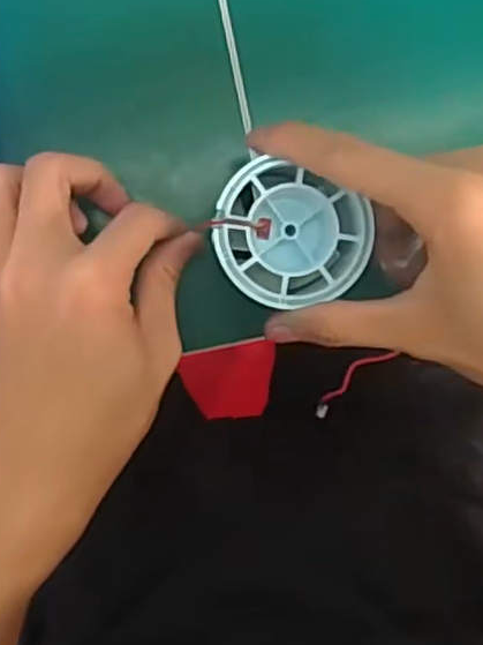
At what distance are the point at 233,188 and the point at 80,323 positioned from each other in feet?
0.245

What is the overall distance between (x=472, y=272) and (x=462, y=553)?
199 mm

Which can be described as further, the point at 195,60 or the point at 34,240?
the point at 195,60

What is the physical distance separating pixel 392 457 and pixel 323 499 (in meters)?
0.044

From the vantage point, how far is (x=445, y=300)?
0.783ft

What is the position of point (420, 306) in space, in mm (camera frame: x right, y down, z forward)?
(56, -6, 246)

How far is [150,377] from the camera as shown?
0.259 metres

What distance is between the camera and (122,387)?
0.247 m

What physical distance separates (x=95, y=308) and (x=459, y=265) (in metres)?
0.112

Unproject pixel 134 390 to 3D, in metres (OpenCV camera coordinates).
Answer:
(-0.037, 0.023, 0.253)

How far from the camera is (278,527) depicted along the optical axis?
1.229 feet

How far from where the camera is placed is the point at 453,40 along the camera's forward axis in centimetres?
36.5

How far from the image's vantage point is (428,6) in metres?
0.363

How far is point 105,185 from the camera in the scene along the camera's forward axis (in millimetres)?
280

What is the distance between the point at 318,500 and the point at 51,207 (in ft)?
0.689

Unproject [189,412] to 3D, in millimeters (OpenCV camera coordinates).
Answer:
(-35, 58, 480)

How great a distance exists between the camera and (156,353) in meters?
0.262

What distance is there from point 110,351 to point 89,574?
19.0 cm

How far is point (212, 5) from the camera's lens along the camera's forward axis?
306 millimetres
